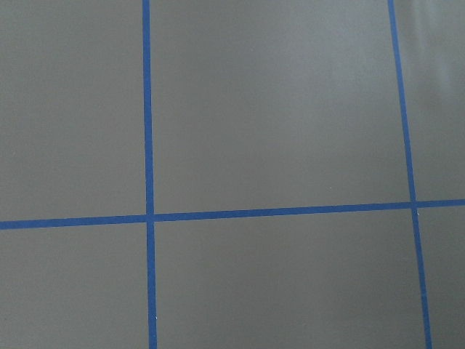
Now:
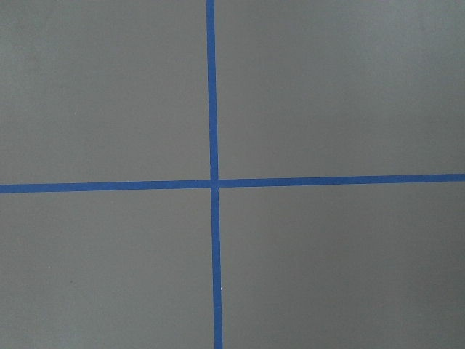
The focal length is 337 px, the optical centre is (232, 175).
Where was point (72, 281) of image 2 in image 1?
[6, 319]
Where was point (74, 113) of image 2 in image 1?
[13, 153]
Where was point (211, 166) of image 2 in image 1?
[147, 202]
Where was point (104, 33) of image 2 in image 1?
[45, 80]
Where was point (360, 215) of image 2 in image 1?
[282, 243]
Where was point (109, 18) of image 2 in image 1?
[50, 66]
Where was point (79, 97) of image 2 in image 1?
[18, 139]
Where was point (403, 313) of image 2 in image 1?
[323, 330]
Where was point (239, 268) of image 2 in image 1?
[173, 297]
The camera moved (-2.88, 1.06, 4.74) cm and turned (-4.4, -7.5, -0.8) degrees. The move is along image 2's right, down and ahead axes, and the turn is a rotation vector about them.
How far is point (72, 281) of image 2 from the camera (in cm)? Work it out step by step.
In image 1: (6, 319)
Lens distortion: small
Without the rotation = (6, 319) rotated by (4.4, 7.5, 0.8) degrees = (69, 278)
Disparity in x = 69 - 72 = -3 px, too small to triangulate
Depth ~ 40.7 cm
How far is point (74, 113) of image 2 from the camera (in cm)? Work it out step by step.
In image 1: (13, 153)
Lens distortion: small
Without the rotation = (13, 153) rotated by (4.4, 7.5, 0.8) degrees = (70, 127)
Disparity in y = 127 - 113 = 14 px
Pixels from centre = 127 - 175 = -48 px
Depth = (focal length * move down - pixels from centre * move ahead) / disparity = (337 * 1.06 - (-48) * 4.74) / 14 = (357.22 - (-227.52)) / 14 = 584.74 / 14 = 41.8 cm
